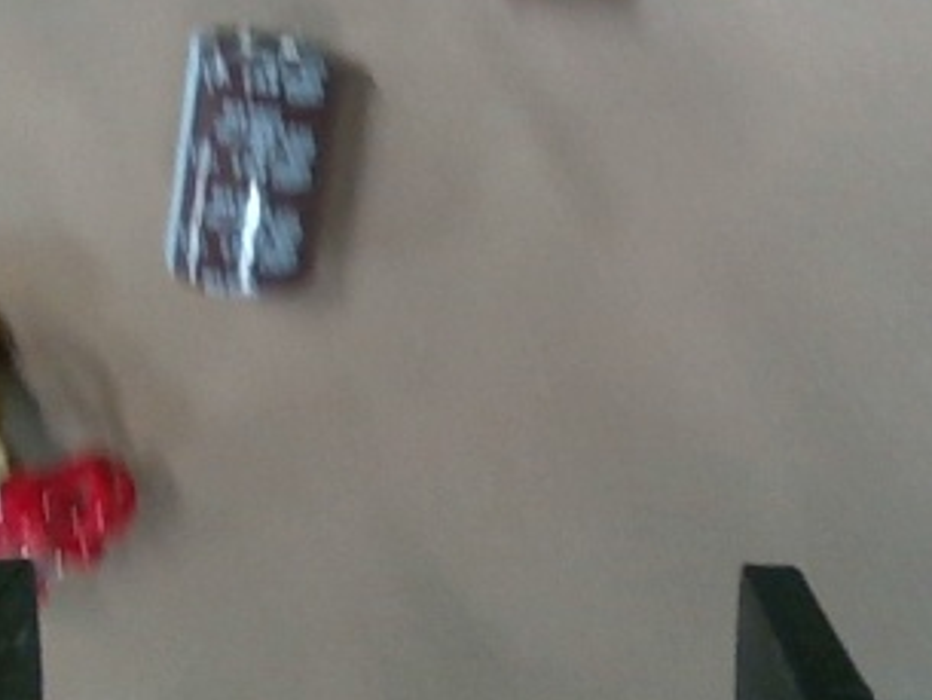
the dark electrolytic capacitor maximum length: 0.050 m
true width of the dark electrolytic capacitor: 0.026 m
